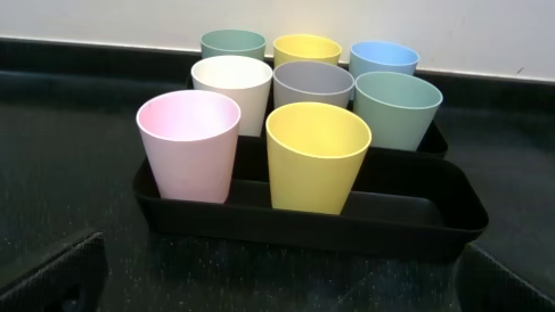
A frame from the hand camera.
point column 264, row 76 camera depth = 357 mm
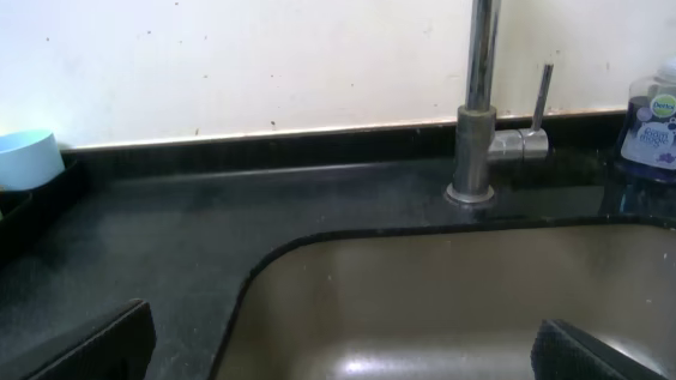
point column 539, row 155 camera depth = 385 mm
